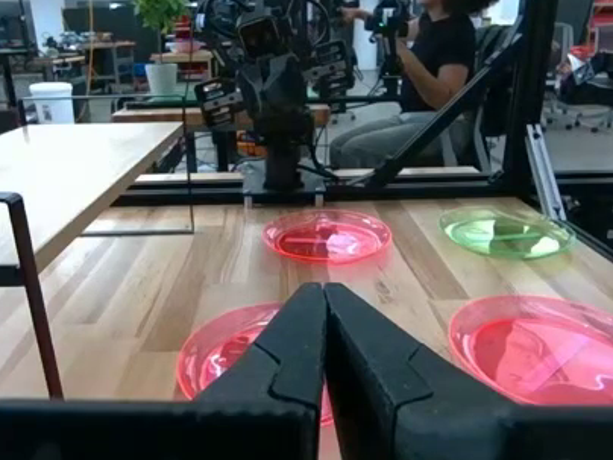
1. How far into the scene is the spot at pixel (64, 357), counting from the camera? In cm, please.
Approximately 40.6 cm
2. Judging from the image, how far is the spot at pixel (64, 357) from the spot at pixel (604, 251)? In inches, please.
Approximately 23.2 in
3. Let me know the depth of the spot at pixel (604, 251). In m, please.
Approximately 0.591 m
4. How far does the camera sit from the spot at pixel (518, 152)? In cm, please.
Approximately 76.1 cm
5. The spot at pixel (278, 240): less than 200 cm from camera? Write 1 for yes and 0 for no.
1
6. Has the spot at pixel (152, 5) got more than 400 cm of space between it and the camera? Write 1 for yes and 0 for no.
0
